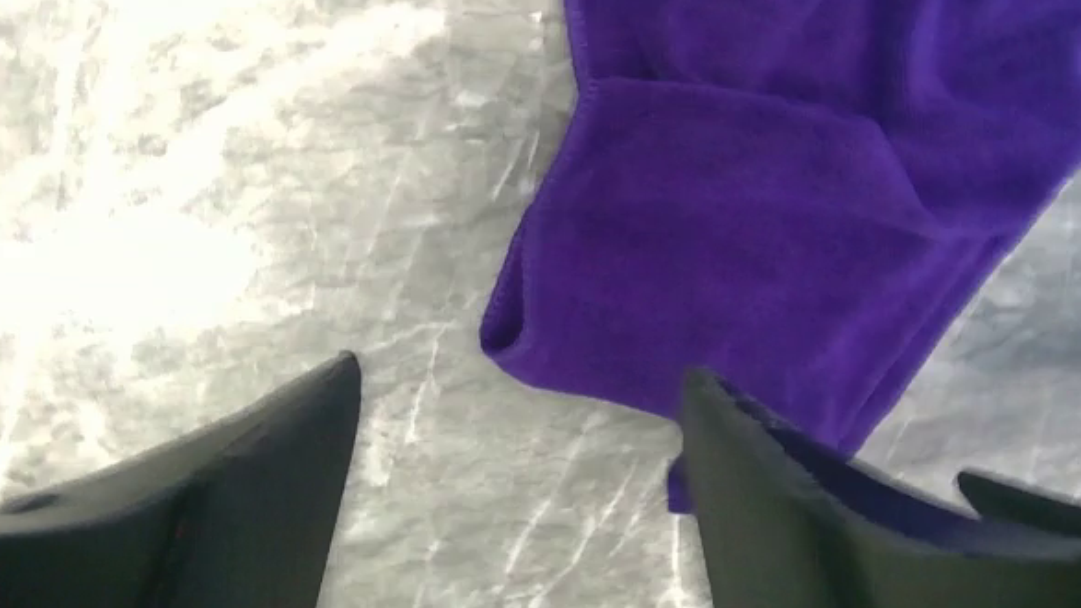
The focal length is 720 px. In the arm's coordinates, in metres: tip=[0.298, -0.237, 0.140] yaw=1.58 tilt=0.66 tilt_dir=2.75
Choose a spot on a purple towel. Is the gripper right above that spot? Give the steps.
Purple towel: pixel (851, 56)
Where the gripper would land: (435, 247)
Error right in the image ≈ 0.155 m
Error up in the image ≈ 0.070 m
Image right, in the arm's axes = (cos(yaw), sin(yaw)) = (cos(1.58), sin(1.58)) = (-0.009, 1.000)
Image up, in the arm's axes = (-sin(yaw), cos(yaw)) = (-1.000, -0.009)
Move = error right × image right + error up × image up = 0.155 × (-0.009, 1.000) + 0.070 × (-1.000, -0.009) = (-0.071, 0.154) m
Target = tip + move = (0.298, -0.237) + (-0.071, 0.154) = (0.227, -0.083) m
Distance to move = √((-0.071)² + 0.154²) = 0.170 m
Lined up (within 0.02 m)? 0.170 ≥ 0.02, so no
